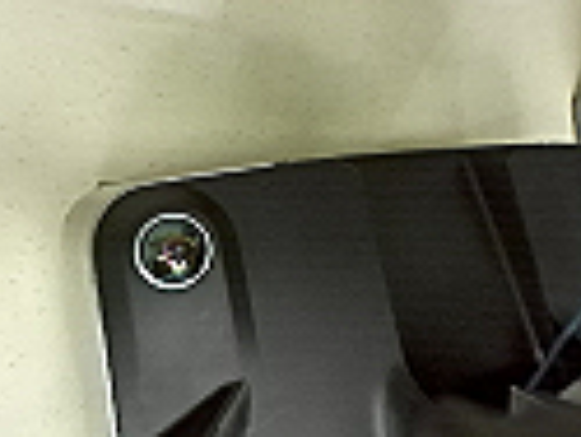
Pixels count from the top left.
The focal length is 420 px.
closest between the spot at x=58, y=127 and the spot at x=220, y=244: the spot at x=220, y=244
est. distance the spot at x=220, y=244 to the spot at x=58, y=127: 36.0 cm
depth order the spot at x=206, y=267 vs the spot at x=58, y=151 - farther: the spot at x=58, y=151
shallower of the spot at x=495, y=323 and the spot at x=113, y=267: the spot at x=113, y=267
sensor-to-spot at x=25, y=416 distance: 50.0 cm
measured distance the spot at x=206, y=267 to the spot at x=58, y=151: 35.3 cm
